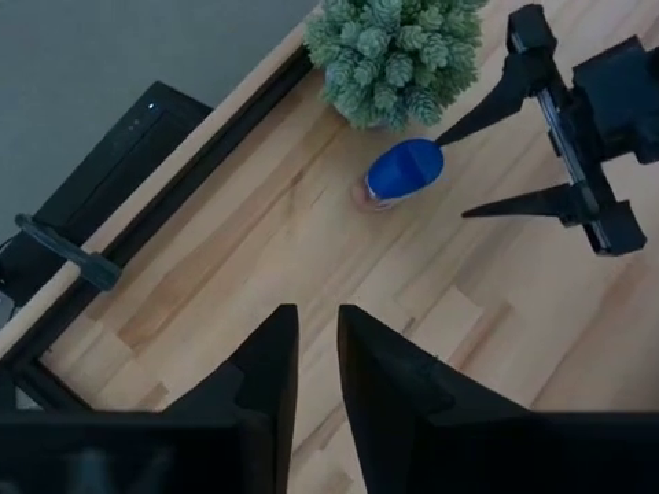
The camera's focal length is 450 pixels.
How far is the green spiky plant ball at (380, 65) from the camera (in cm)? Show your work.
True size ≈ 12.5 cm
Edges: (316, 65), (474, 65)
Size in the image = 474 - 316 = 158 px
Distance = focal length × true size / size in the image = 450 × 12.5 / 158 = 35.6 cm
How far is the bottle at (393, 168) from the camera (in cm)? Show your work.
True size ≈ 4.1 cm
Edges: (385, 153), (410, 196)
Size in the image = √((410 - 385)² + (196 - 153)²) = 50 px
Distance = focal length × true size / size in the image = 450 × 4.1 / 50 = 36.9 cm
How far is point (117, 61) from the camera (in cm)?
130.1
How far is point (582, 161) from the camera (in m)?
0.298
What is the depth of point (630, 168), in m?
0.482
